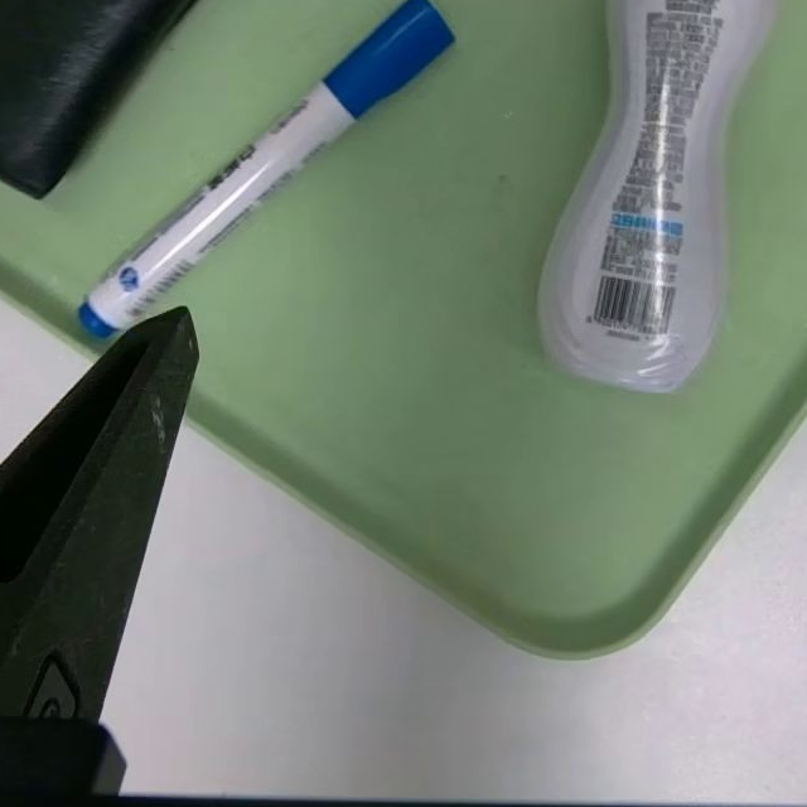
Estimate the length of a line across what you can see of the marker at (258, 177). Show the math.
True size ≈ 14.2 cm
Edge pixels: (88, 332), (438, 14)
Size in pixels = √((438 - 88)² + (332 - 14)²) = 473 px
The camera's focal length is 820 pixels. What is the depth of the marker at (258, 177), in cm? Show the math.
Distance = focal length × true size / size in pixels = 820 × 14.2 / 473 = 24.6 cm
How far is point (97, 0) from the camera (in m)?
0.223
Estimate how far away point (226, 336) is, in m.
0.263
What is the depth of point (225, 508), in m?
0.270
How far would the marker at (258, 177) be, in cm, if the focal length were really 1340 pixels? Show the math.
Distance = focal length × true size / size in pixels = 1340 × 14.2 / 473 = 40.2 cm
